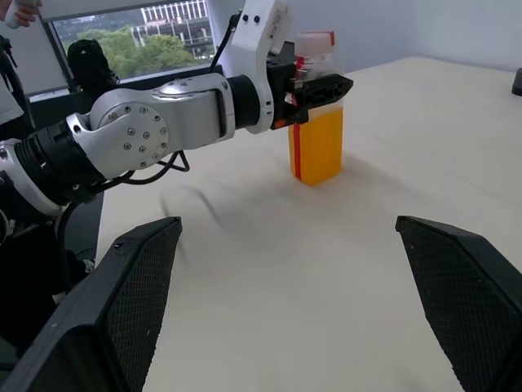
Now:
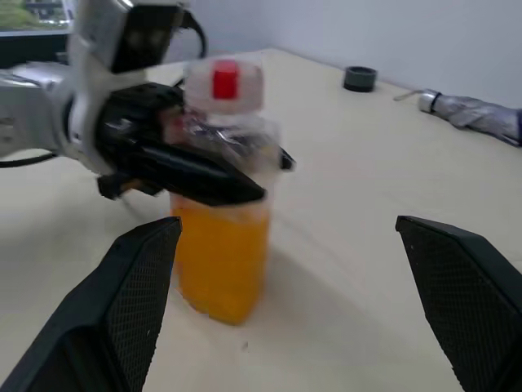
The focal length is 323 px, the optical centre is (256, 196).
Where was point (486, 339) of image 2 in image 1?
on the gripper
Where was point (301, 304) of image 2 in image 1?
hidden
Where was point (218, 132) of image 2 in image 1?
moved
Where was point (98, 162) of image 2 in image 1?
moved
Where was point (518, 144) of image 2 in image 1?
out of view
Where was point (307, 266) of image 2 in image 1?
hidden
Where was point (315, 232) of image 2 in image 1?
hidden
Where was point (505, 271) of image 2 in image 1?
on the gripper
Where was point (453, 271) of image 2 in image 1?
on the gripper
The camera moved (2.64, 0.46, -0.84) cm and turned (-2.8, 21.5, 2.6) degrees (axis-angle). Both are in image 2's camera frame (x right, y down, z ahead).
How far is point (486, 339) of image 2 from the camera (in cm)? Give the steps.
Same point in image 1: it moves with the camera, so can't triangulate
Depth by eye ~ 6.4 cm
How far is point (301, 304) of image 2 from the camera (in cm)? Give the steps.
Same point in image 1: hidden, so can't triangulate
Depth by eye ~ 22.5 cm
